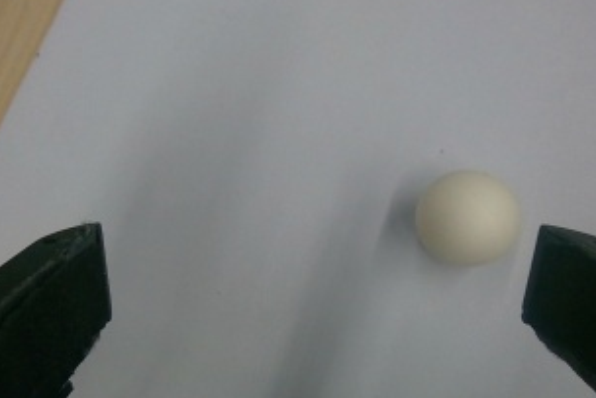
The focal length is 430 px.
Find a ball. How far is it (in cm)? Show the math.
Location: (465, 218)
Edges: (467, 171), (467, 265)
Span in the image = 265 − 171 = 94 px
True span ≈ 3.8 cm
Depth = focal length × true span / span in the image = 430 × 3.8 / 94 = 17.4 cm
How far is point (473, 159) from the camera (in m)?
0.206
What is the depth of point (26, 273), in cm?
6.6
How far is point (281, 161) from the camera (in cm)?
22.3
